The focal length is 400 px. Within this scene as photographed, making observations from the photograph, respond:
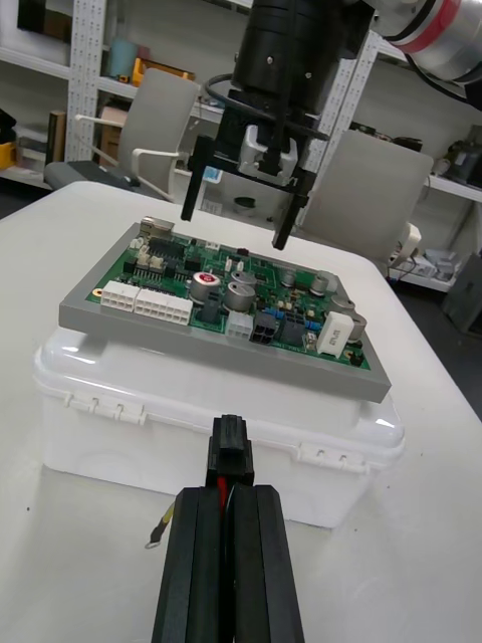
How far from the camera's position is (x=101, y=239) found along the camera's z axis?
65.4 cm

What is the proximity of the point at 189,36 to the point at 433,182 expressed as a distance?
178.8cm

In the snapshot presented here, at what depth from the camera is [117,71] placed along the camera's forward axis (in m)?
2.316

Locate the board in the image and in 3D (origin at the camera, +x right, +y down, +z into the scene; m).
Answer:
[231, 301], at (-0.004, -0.011, 0.250)

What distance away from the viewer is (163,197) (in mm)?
1750

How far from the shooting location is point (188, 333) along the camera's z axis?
22.0 centimetres

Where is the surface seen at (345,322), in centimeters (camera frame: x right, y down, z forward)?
(6.3, 0.1, 22.9)

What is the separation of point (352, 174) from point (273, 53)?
1.642 m

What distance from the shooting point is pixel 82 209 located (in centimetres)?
74.9

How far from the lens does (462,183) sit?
2.542 m

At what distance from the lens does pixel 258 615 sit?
75 mm

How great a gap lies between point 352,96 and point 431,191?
1.040 m

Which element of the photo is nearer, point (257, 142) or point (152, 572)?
point (152, 572)

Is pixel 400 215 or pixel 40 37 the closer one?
pixel 400 215

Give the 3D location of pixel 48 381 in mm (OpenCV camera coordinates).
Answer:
(-117, 38, 242)

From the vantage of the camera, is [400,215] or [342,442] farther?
[400,215]

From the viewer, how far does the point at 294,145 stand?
0.315 m
